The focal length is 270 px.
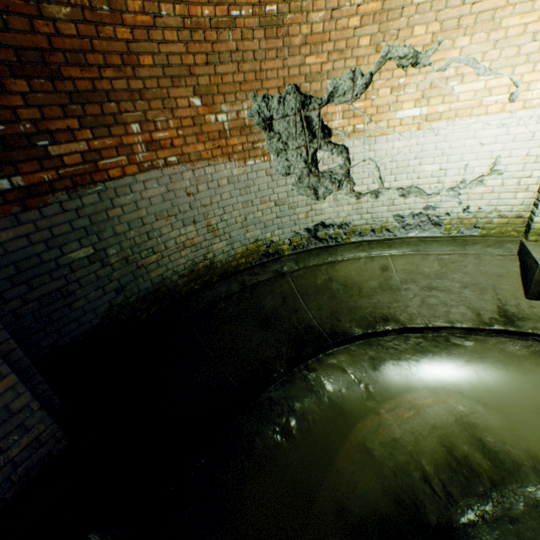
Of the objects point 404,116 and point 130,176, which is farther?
point 404,116

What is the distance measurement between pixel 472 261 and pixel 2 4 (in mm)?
5602

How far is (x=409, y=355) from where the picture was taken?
10.6 feet

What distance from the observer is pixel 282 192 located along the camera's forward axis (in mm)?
4000

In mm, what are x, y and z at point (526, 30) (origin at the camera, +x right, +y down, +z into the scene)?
(2771, -2589, 2922)

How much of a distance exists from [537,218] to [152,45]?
5.01 metres

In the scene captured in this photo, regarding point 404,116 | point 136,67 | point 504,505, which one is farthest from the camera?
point 404,116

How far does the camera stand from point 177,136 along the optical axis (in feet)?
10.1

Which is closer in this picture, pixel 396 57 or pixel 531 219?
pixel 396 57

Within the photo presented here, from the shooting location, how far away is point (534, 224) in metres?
3.64

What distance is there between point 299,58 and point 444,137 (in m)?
2.17

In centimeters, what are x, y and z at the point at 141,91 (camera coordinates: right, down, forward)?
(-128, -178, 270)

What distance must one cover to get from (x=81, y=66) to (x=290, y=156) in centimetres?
242

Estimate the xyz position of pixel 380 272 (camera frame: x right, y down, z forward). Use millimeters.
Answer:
(1752, 34, 4297)

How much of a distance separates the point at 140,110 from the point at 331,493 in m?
3.90

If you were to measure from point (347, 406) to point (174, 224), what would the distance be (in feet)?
9.41

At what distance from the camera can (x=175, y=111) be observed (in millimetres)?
2961

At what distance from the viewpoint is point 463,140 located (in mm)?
3605

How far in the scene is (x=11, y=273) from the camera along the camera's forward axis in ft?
7.50

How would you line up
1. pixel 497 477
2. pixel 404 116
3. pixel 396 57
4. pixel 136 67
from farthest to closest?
pixel 404 116, pixel 396 57, pixel 136 67, pixel 497 477

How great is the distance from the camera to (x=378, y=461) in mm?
2305

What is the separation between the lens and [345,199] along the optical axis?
4.20 metres

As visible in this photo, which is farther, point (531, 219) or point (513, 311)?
point (531, 219)
